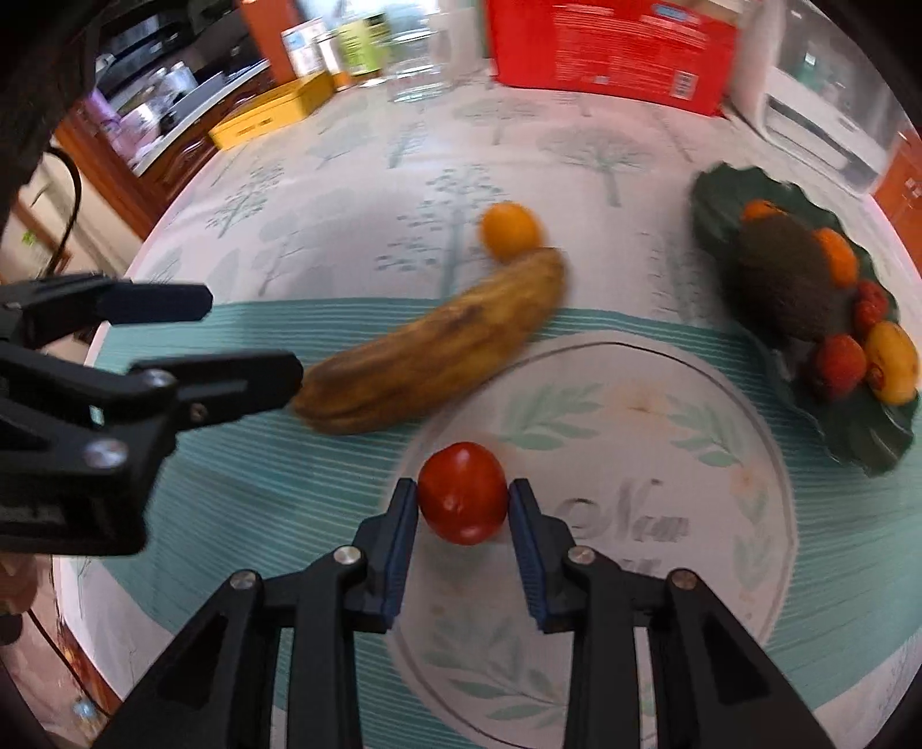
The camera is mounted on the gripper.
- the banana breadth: 34 millimeters.
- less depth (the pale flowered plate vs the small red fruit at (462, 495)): The small red fruit.
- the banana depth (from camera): 127 millimeters.
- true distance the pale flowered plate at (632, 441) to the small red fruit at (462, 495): 78 millimeters.
